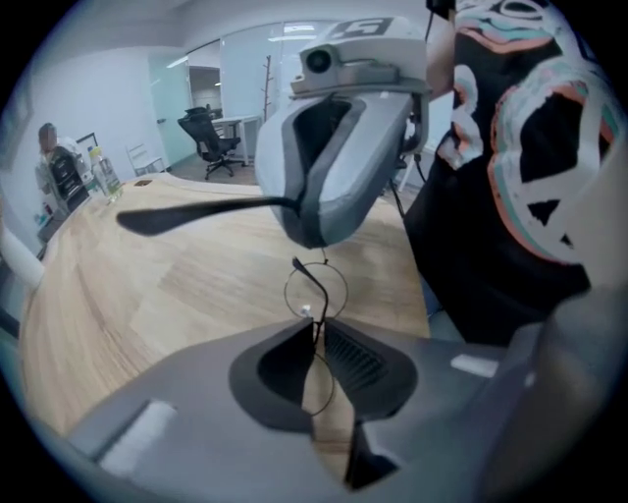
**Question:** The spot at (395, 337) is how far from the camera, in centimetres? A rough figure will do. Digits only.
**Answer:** 5

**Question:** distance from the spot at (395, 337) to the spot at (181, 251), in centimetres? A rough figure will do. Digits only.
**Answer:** 23

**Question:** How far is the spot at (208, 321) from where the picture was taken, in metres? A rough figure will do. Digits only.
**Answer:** 0.11

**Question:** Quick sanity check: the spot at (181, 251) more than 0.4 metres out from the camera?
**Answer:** nope

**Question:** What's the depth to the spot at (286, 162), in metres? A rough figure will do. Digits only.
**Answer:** 0.07

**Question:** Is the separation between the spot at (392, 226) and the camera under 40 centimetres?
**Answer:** yep

